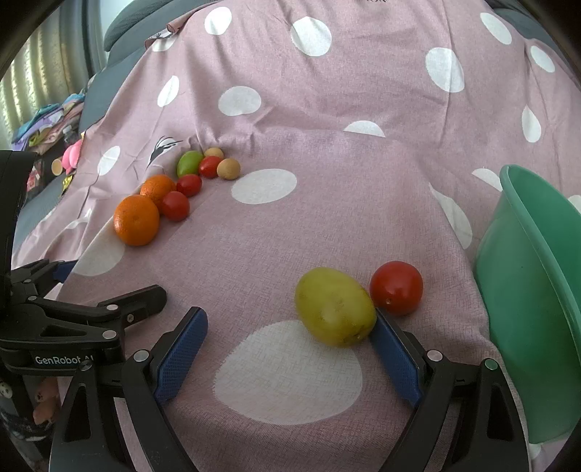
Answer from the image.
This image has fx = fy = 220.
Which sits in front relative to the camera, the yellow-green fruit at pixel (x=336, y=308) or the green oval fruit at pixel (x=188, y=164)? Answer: the yellow-green fruit
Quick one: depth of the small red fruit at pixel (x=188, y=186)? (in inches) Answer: 8.5 inches
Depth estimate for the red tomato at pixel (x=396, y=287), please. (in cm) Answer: 10.3 centimetres
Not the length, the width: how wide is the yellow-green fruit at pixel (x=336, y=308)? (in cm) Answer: 3.4 centimetres
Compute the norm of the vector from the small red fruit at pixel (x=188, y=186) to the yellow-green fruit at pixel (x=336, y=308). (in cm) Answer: 20.0 centimetres
